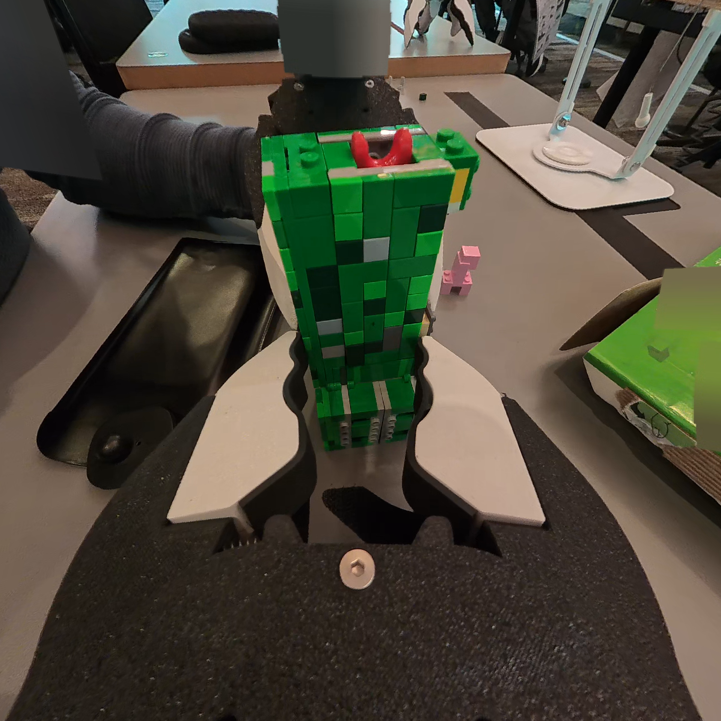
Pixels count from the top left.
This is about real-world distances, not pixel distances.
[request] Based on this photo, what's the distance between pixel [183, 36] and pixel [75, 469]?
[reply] About 80.4 centimeters
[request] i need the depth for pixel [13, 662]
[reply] About 12.7 centimeters
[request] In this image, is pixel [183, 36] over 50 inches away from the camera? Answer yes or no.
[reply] No
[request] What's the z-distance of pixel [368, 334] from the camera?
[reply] About 11.9 centimeters
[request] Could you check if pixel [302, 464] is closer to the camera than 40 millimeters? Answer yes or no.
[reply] No
